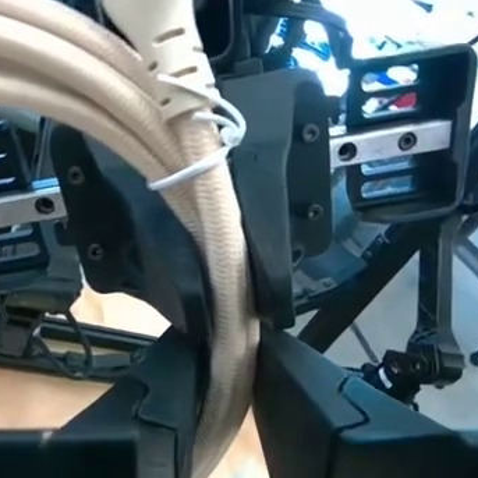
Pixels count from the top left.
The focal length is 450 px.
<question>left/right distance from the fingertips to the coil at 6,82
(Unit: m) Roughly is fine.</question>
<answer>0.04 to the left</answer>
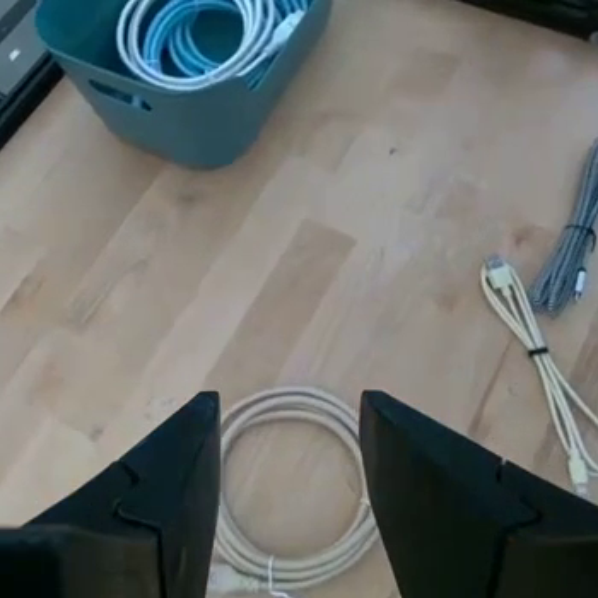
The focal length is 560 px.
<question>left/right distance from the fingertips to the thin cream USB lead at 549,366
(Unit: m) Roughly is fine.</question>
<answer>0.22 to the right</answer>
